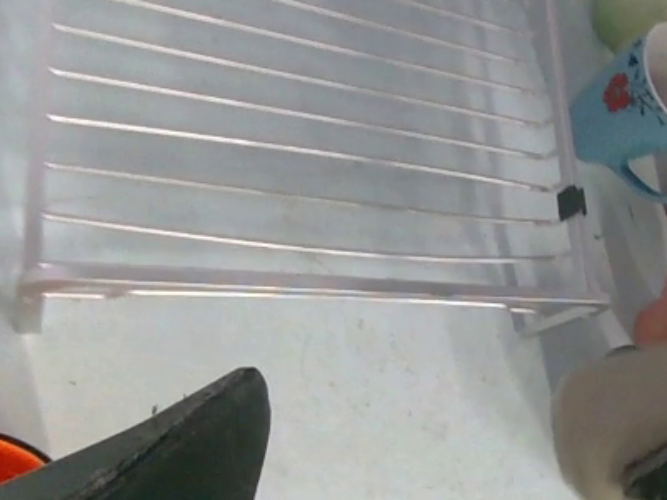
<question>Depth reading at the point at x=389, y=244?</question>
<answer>That's 46.4 centimeters.</answer>
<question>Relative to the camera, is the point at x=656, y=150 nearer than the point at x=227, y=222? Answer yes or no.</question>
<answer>no</answer>
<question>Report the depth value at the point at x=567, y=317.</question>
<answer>That's 47.9 centimeters.</answer>
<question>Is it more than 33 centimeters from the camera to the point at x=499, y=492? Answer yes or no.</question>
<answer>yes</answer>
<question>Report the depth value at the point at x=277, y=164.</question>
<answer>45.2 centimeters from the camera.</answer>
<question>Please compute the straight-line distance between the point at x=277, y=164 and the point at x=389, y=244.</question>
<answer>Around 8.4 centimeters, point to point.</answer>
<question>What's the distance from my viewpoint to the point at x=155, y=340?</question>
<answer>Roughly 39.6 centimeters.</answer>
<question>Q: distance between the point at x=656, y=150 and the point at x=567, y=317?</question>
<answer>It's about 14.0 centimeters.</answer>
